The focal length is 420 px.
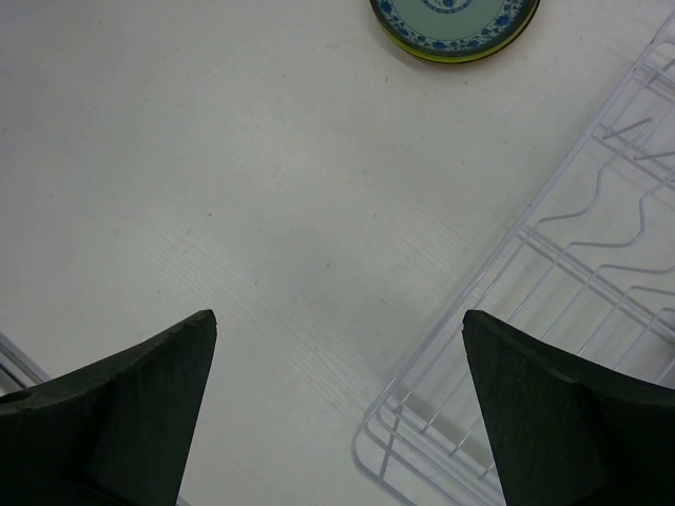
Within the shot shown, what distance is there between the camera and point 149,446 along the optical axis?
9.8 centimetres

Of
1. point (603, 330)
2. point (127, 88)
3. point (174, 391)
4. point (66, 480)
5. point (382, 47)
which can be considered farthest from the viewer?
point (127, 88)

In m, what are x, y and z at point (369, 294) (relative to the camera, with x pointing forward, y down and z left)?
(0.382, 0.036, -0.025)

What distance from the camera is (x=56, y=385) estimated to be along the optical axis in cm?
8.5

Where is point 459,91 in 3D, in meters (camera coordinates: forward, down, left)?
(0.380, -0.152, -0.107)

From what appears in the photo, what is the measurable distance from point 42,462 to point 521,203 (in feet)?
1.235

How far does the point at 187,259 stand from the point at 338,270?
0.492 feet

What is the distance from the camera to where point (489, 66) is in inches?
14.84

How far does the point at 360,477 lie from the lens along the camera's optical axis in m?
0.376

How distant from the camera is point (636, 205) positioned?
0.356 metres

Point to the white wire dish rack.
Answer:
[591,264]

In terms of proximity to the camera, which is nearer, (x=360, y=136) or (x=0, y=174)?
(x=360, y=136)

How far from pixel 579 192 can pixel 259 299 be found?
0.305 metres

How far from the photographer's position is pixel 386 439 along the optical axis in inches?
14.78

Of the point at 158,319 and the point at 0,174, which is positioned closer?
the point at 158,319

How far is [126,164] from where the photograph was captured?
1.377 feet

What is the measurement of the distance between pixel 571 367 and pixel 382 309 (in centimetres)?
29.2

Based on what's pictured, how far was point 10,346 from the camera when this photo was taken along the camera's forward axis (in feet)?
1.402
